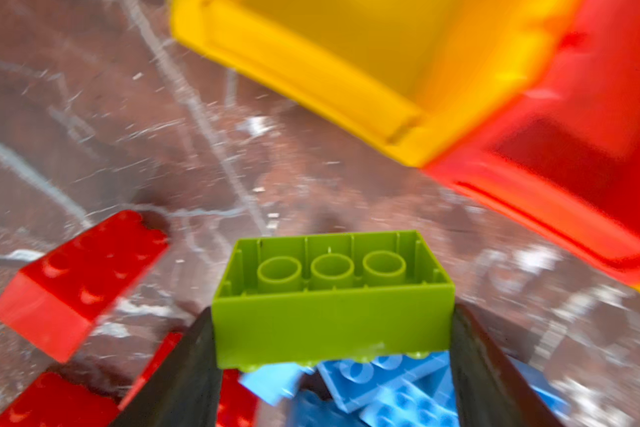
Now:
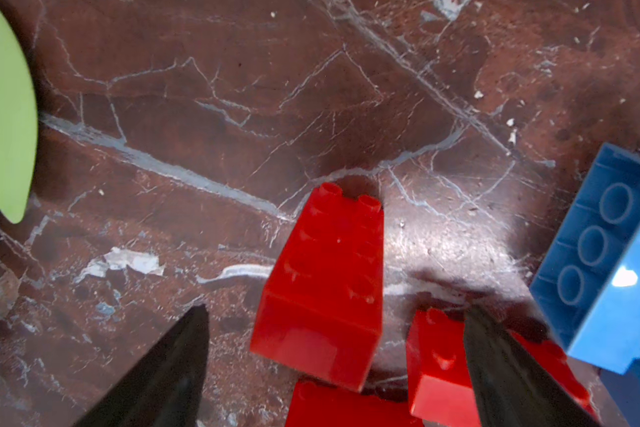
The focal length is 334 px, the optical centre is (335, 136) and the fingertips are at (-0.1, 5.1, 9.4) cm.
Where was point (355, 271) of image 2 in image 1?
[102, 281]
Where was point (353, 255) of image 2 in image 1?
[109, 269]
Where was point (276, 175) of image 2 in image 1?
[94, 189]
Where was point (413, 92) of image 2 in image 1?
[217, 170]
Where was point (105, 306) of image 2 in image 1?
out of view
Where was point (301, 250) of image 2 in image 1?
[65, 253]
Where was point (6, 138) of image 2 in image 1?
out of view
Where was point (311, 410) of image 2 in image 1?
[42, 396]
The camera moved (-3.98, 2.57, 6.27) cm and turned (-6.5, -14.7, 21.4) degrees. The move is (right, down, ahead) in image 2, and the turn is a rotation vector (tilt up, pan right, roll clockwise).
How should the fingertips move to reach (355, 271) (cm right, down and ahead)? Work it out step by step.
Same point in image 1: (102, 281)
Lens distortion: small
With the camera's turn undone = (102, 281) rotated by (6.5, 14.7, -21.4) degrees = (267, 274)
Disparity in x = 267 - 355 = -88 px
Pixels from centre = 267 - 335 = -68 px
Depth = (focal length * move right - pixels from centre * move ahead) / disparity = (334 * (-3.98) - (-68) * 6.27) / (-88) = (-1329.32 - (-426.36)) / (-88) = -902.96 / (-88) = 10.3 cm
Right of the camera ~ 0.6 cm
Down from the camera ~ 3.9 cm
From the fingertips = (right, down, depth) - fingertips = (0.6, 3.9, 10.3) - (-0.1, 5.1, 9.4) = (0.7, -1.2, 0.9) cm
If I closed now, would that point be between the fingertips? maybe
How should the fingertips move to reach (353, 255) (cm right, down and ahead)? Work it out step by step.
Same point in image 1: (109, 269)
Lens distortion: small
With the camera's turn undone = (109, 269) rotated by (6.5, 14.7, -21.4) degrees = (268, 264)
Disparity in x = 268 - 353 = -85 px
Pixels from centre = 268 - 335 = -67 px
Depth = (focal length * move right - pixels from centre * move ahead) / disparity = (334 * (-3.98) - (-67) * 6.27) / (-85) = (-1329.32 - (-420.09)) / (-85) = -909.23 / (-85) = 10.7 cm
Right of the camera ~ 0.6 cm
Down from the camera ~ 3.6 cm
From the fingertips = (right, down, depth) - fingertips = (0.6, 3.6, 10.7) - (-0.1, 5.1, 9.4) = (0.7, -1.5, 1.3) cm
If I closed now, would that point be between the fingertips? no
